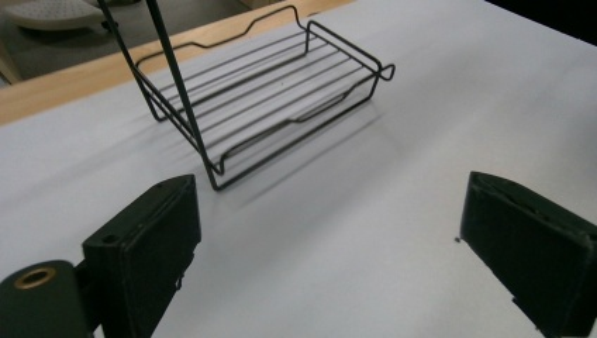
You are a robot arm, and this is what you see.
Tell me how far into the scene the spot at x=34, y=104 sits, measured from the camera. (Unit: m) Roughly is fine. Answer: 0.33 m
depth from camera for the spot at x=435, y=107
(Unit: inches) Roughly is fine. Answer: 13 in
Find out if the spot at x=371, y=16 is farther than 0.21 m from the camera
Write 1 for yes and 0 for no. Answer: 1
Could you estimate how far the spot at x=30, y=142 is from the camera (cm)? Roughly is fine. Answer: 27 cm
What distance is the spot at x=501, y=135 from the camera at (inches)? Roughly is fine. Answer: 12 in
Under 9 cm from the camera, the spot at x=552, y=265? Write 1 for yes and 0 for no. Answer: 1
